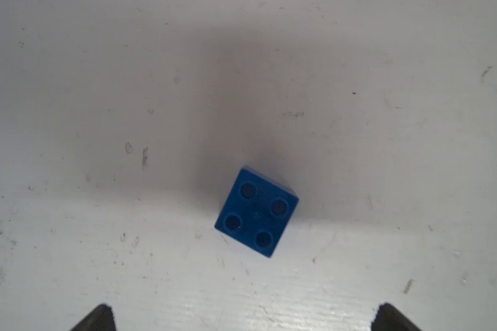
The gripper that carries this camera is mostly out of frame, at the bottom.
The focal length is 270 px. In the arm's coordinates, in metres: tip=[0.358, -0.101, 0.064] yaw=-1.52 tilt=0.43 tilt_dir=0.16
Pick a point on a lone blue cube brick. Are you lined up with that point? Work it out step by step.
Lone blue cube brick: at (257, 212)
Going straight down, the gripper lands at: (247, 255)
Offset right in the image ≈ 0.005 m
Offset up in the image ≈ 0.027 m
Image right, in the arm's axes = (cos(yaw), sin(yaw)) = (cos(-1.52), sin(-1.52)) = (0.051, -0.999)
Image up, in the arm's axes = (-sin(yaw), cos(yaw)) = (0.999, 0.051)
Move = offset right · image right + offset up · image up = 0.005 · (0.051, -0.999) + 0.027 · (0.999, 0.051) = (0.027, -0.004) m
Goal = tip + move = (0.358, -0.101) + (0.027, -0.004) = (0.385, -0.105) m
Distance to move = √(0.027² + (-0.004)²) = 0.027 m
Lined up (within 0.02 m)? 0.027 ≥ 0.02, so no
